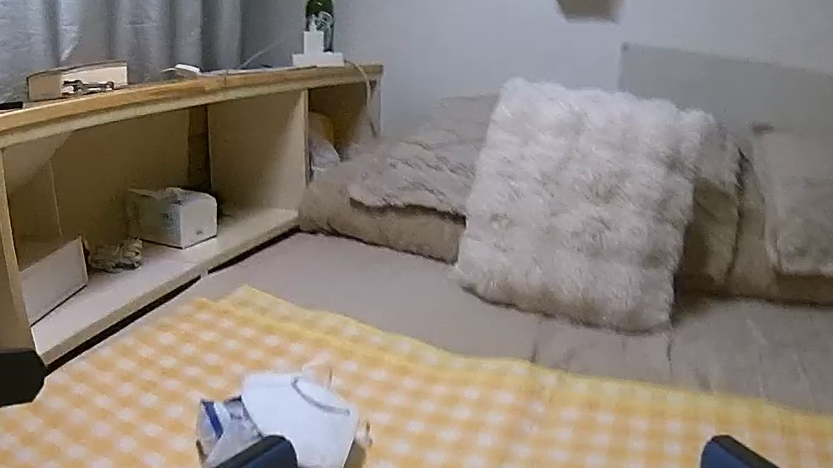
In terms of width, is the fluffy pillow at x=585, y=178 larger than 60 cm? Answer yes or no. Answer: No.
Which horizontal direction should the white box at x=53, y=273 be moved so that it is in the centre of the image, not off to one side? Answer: Right.
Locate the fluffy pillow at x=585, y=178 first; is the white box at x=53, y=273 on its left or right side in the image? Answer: Left.
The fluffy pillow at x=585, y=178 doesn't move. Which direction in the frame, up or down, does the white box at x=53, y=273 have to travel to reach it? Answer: Up.
